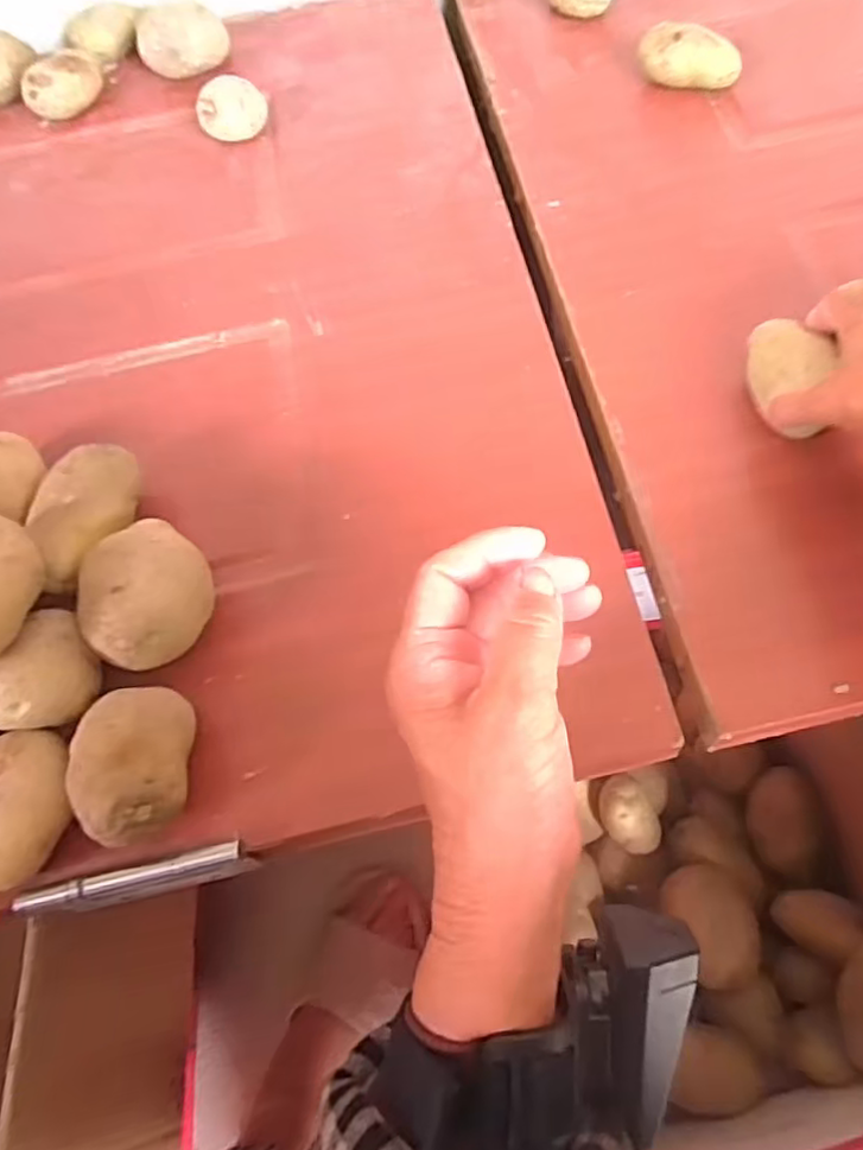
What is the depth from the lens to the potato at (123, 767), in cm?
34.6
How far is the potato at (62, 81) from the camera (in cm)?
62.7
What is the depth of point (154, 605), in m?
0.35
